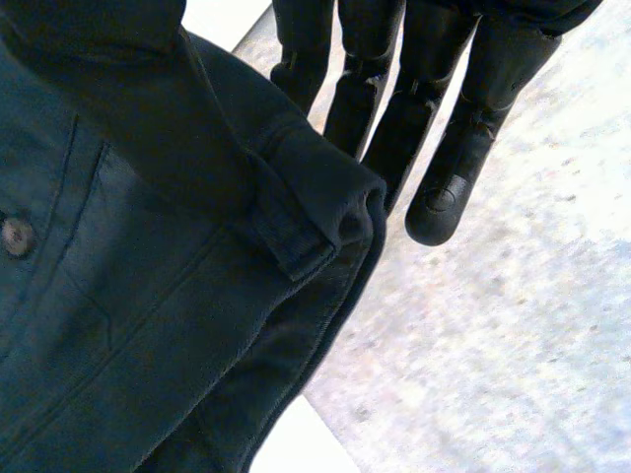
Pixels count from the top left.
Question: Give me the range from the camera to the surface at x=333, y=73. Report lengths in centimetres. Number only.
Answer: 81.8

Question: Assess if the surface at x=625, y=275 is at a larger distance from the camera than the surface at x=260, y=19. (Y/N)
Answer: N

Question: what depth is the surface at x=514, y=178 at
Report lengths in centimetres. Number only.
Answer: 65.1

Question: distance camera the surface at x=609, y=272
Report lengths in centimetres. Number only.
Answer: 57.9

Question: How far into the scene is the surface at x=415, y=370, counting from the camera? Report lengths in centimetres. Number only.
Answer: 66.5

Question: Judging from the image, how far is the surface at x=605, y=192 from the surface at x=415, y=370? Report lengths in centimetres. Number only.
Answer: 41.3

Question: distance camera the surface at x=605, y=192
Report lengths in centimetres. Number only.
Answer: 59.6

